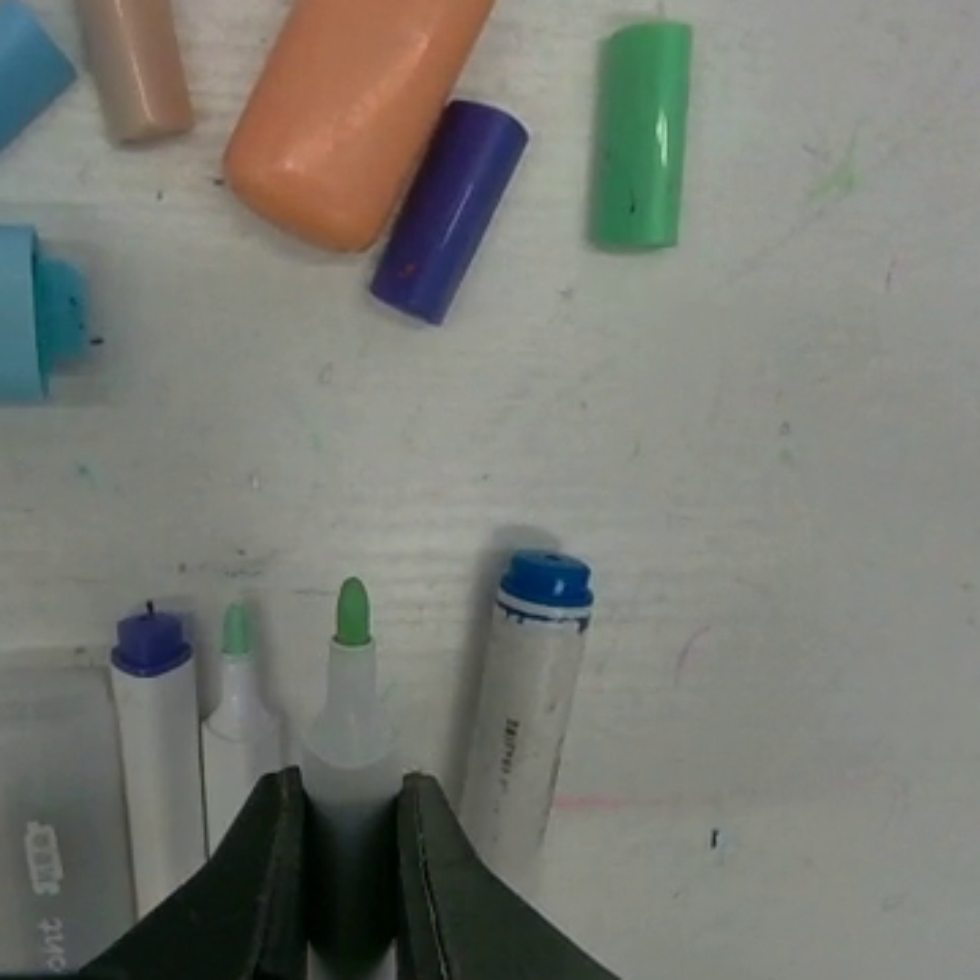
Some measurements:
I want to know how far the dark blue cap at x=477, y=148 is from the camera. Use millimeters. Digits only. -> 148
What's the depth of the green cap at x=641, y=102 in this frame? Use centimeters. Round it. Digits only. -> 15
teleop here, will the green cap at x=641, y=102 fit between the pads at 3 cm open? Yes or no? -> Yes.
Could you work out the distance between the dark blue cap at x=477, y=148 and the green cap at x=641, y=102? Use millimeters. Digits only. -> 25
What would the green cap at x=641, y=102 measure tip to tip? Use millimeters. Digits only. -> 30
